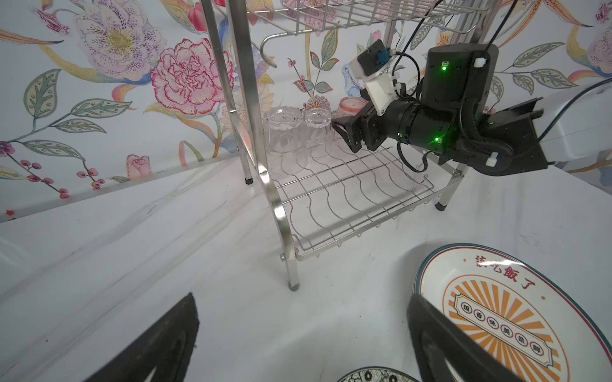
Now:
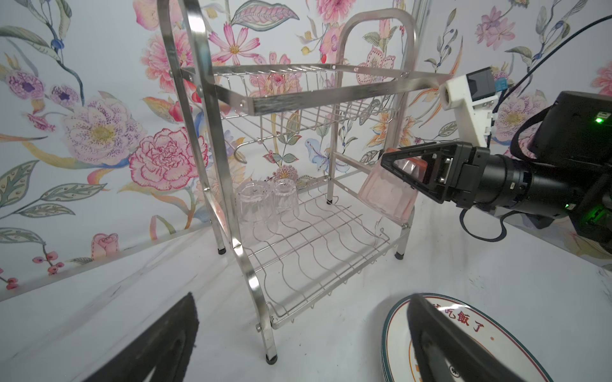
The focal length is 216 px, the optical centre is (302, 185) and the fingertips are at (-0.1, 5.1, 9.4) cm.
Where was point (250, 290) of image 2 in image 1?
[276, 220]
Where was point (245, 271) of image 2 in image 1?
[271, 199]
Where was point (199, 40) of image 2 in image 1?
out of view
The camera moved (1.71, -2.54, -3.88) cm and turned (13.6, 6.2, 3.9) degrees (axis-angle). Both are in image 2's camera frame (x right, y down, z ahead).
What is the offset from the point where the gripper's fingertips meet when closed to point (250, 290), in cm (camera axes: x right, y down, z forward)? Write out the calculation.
Match in image 1: (276, 220)
Lens distortion: small, but non-square pixels can throw off triangulation
Depth by eye ≈ 24.5 cm
Right of the camera ≈ -5.9 cm
Down from the camera ≈ 11.2 cm
From the fingertips = (right, down, depth) - fingertips = (-5.9, 11.2, 24.5) - (-0.1, 5.1, 9.4) = (-5.8, 6.1, 15.1) cm
Would closing now pinch that exact spot? no
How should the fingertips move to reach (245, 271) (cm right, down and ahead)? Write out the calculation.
Match in image 1: (271, 199)
Lens distortion: small, but non-square pixels can throw off triangulation
Depth by eye ≈ 25.2 cm
Right of the camera ≈ -6.7 cm
Down from the camera ≈ 9.4 cm
From the fingertips = (right, down, depth) - fingertips = (-6.7, 9.4, 25.2) - (-0.1, 5.1, 9.4) = (-6.6, 4.3, 15.8) cm
Would closing now pinch that exact spot? no
